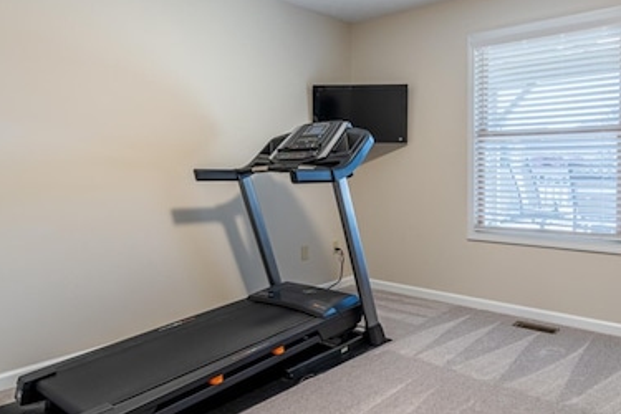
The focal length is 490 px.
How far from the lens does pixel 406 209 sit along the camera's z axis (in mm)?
4167

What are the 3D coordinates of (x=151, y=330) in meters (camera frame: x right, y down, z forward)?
(-0.94, 0.73, 3.00)

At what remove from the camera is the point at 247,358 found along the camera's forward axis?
7.83 ft

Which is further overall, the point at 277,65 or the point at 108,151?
the point at 277,65

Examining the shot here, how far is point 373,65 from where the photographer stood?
4.29 meters

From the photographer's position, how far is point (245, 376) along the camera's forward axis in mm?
2376

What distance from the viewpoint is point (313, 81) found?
4129 mm

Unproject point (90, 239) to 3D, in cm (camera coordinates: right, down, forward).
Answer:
(-125, 18, 287)

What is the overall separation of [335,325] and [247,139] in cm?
153

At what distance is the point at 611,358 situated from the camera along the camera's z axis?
2.78 m

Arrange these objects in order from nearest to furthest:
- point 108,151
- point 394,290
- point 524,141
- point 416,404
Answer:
point 416,404
point 108,151
point 524,141
point 394,290

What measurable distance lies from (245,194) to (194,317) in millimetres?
821

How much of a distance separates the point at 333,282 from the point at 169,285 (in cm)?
158

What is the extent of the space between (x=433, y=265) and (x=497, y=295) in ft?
1.84

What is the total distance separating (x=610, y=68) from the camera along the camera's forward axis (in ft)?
10.0

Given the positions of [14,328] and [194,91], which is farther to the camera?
[194,91]

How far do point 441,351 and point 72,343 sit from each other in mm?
2101

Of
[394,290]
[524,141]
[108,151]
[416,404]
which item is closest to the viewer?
[416,404]

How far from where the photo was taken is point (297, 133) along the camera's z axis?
10.4ft

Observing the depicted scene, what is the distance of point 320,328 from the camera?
9.23ft

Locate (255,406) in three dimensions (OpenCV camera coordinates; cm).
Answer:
(-25, 92, 236)

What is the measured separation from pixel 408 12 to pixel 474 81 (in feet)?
2.85

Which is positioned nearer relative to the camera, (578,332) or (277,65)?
(578,332)
